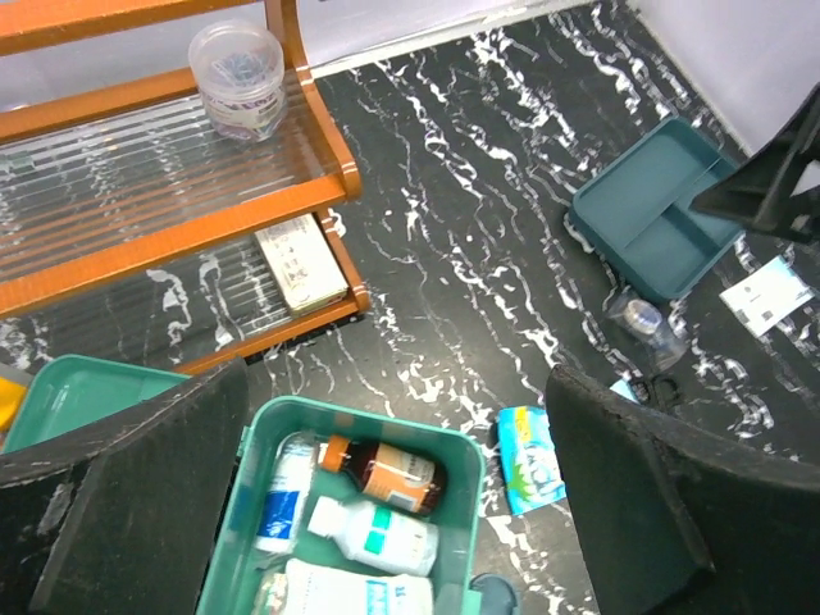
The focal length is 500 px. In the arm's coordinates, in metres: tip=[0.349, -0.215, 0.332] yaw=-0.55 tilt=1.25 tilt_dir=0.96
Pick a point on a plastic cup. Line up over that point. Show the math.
Plastic cup: at (235, 57)
Spot straight below the gripper: (343, 460)
Gap right in the image ≈ -0.089 m
Gap up in the image ≈ 0.232 m
Image right, in the arm's axes = (cos(yaw), sin(yaw)) = (cos(-0.55), sin(-0.55)) = (0.853, -0.523)
Image up, in the arm's axes = (-sin(yaw), cos(yaw)) = (0.523, 0.853)
Move = gap right · image right + gap up · image up = -0.089 · (0.853, -0.523) + 0.232 · (0.523, 0.853) = (0.045, 0.244) m
Goal = tip + move = (0.349, -0.215) + (0.045, 0.244) = (0.394, 0.029) m
Length of the move = √(0.045² + 0.244²) = 0.248 m
Lined up before the move (within 0.02 m)? 0.248 ≥ 0.02, so no
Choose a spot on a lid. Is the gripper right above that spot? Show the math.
Lid: at (328, 515)
Spot straight below the gripper: (343, 460)
Gap right in the image ≈ -0.009 m
Gap up in the image ≈ -0.042 m
Image right, in the arm's axes = (cos(yaw), sin(yaw)) = (cos(-0.55), sin(-0.55)) = (0.853, -0.523)
Image up, in the arm's axes = (-sin(yaw), cos(yaw)) = (0.523, 0.853)
Move = gap right · image right + gap up · image up = -0.009 · (0.853, -0.523) + (-0.042) · (0.523, 0.853) = (-0.030, -0.031) m
Goal = tip + move = (0.349, -0.215) + (-0.030, -0.031) = (0.319, -0.246) m
Length of the move = √((-0.030)² + (-0.031)²) = 0.043 m
Lined up (within 0.02 m)? 0.043 ≥ 0.02, so no
